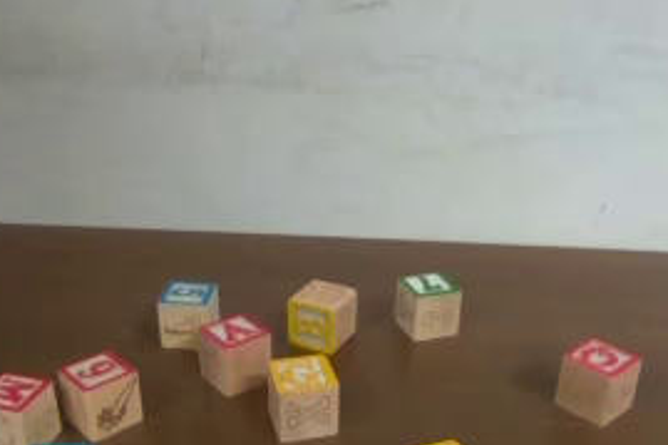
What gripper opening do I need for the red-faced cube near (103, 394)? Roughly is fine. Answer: Side to side, the width of the red-faced cube near (103, 394) is about 4 centimeters.
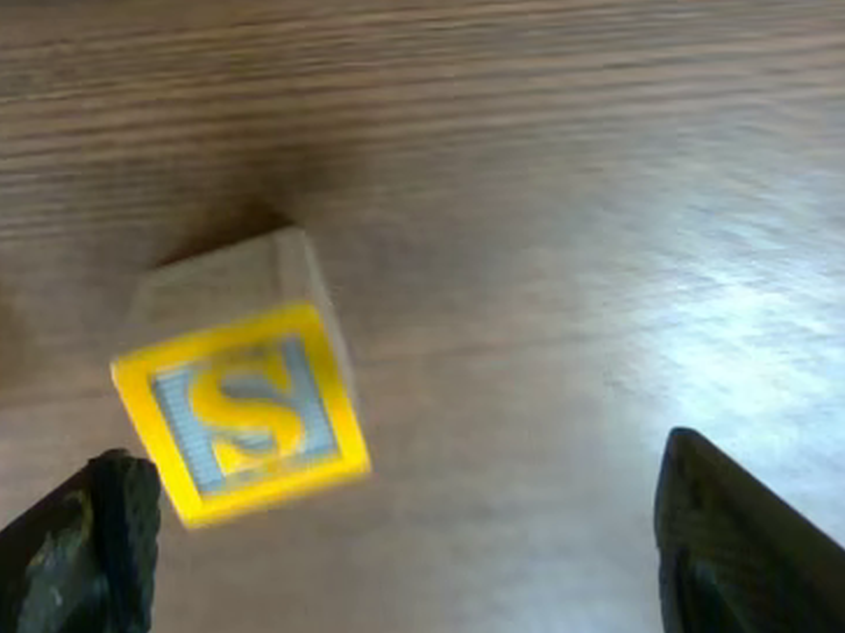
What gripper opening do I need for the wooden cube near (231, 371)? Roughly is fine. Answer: Side to side, the width of the wooden cube near (231, 371) is about 3 centimeters.
